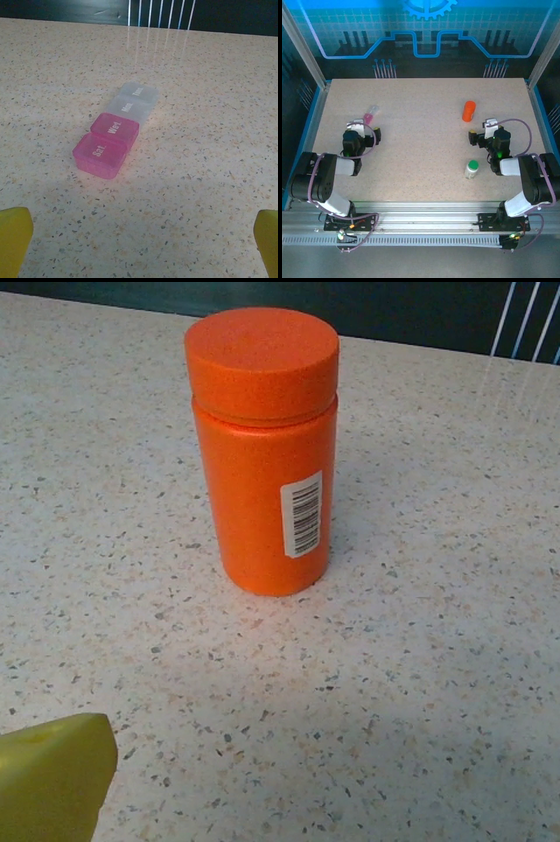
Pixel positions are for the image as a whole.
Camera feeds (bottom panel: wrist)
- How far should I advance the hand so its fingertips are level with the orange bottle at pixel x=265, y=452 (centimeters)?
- That'd be 8.5cm.
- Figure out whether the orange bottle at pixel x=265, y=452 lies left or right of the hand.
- Left, judging by the image.
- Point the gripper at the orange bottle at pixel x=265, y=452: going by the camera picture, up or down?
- That's a move up.
